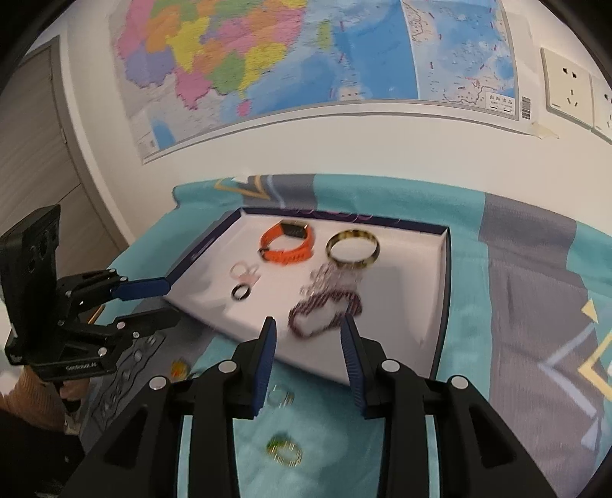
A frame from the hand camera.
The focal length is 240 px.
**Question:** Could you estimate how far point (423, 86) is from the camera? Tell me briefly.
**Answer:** Point (423, 86) appears at a camera distance of 0.193 metres.

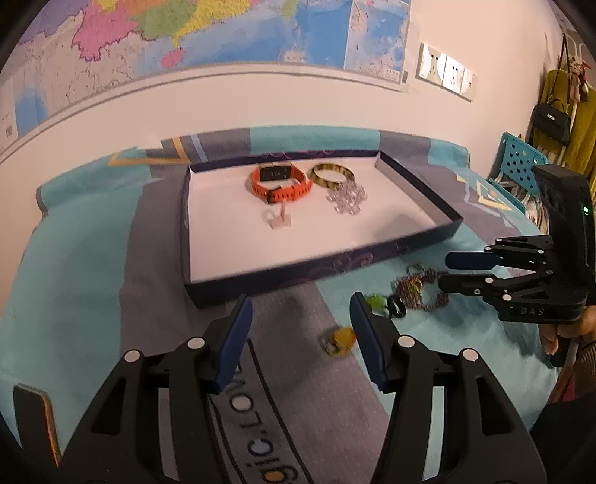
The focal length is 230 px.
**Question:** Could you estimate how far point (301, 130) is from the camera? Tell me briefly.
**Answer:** Point (301, 130) appears at a camera distance of 0.354 metres.

